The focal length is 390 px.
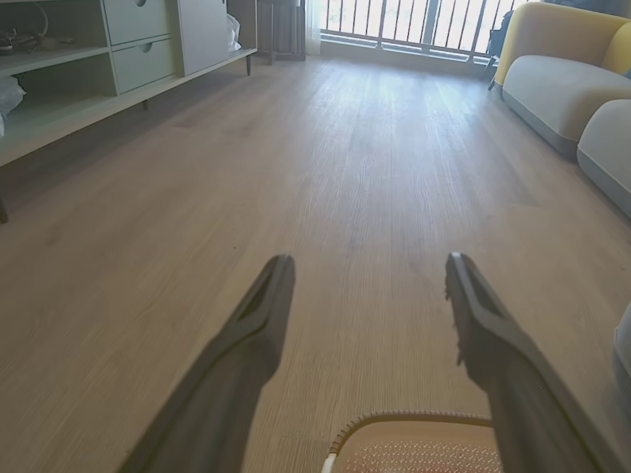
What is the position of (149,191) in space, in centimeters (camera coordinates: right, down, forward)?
(-47.6, -13.1, 121.5)

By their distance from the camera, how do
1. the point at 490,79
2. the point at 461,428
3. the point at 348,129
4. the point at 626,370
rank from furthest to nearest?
the point at 490,79
the point at 348,129
the point at 626,370
the point at 461,428

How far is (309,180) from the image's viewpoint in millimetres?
1322

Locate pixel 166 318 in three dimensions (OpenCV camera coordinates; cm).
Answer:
(-28.1, 15.7, 80.8)

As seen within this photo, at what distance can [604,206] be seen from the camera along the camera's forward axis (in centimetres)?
126.4

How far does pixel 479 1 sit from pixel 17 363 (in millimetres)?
3564

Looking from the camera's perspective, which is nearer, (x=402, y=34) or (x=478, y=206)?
(x=478, y=206)

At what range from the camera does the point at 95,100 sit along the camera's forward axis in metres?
1.289

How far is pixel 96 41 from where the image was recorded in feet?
4.044

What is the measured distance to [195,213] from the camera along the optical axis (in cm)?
111.9

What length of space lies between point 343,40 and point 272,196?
2517mm

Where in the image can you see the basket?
(400, 441)

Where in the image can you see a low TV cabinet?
(59, 63)

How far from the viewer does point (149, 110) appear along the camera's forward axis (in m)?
1.818

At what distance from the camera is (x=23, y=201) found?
1.144 metres

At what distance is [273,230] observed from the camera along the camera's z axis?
1.062m

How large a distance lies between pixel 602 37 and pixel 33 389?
2.934 metres

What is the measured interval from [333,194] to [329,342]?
59.3 centimetres

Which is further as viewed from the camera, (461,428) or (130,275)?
(130,275)
